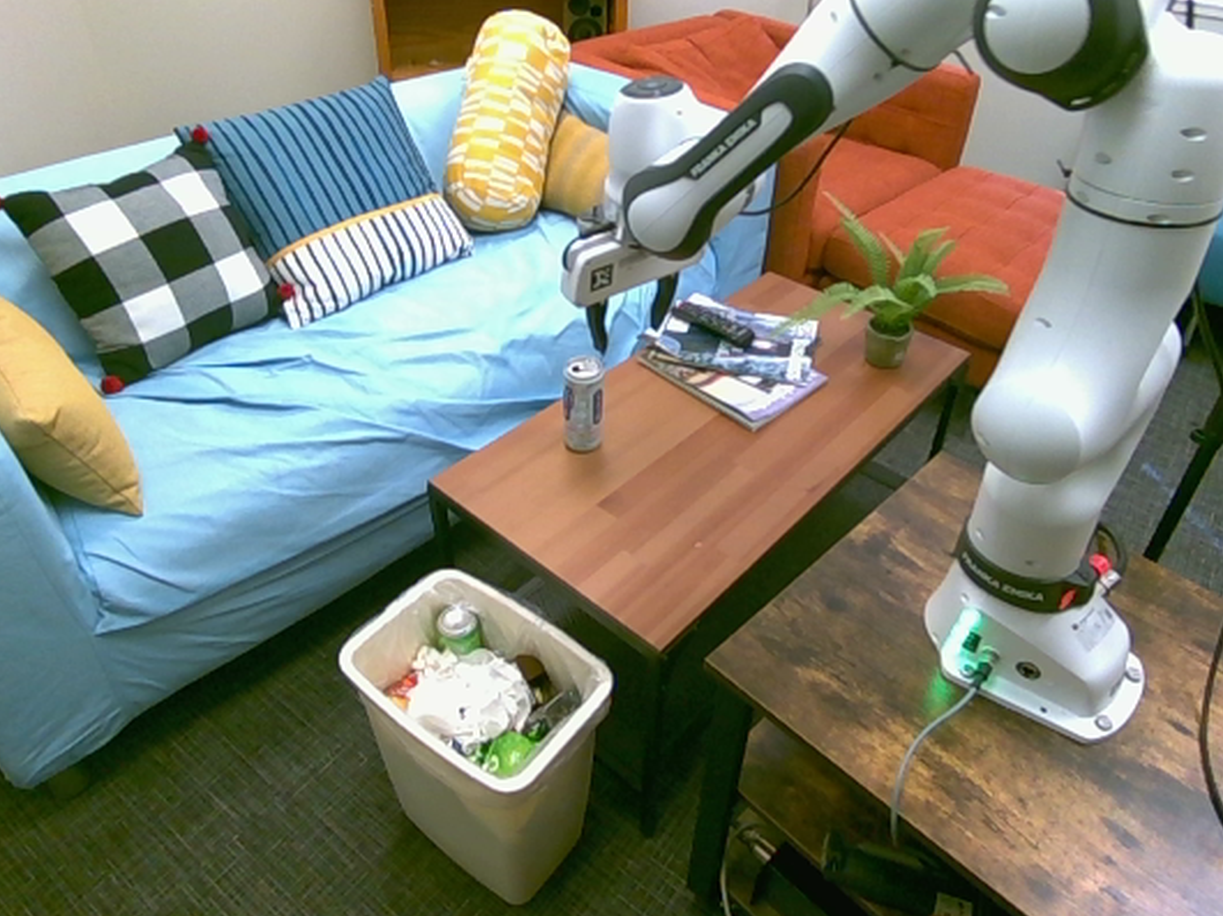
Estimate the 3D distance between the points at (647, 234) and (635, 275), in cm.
20.3
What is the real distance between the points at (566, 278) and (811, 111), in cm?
38.1
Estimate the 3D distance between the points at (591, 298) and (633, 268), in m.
0.06
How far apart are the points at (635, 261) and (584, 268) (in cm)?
7.6
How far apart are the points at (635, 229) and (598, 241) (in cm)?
14.9
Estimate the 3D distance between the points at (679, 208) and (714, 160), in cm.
6.2
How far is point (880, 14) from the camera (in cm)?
73.7
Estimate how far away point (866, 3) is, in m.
0.74
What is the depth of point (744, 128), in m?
0.82
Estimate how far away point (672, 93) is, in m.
0.96
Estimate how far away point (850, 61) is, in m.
0.78
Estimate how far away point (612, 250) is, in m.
1.07
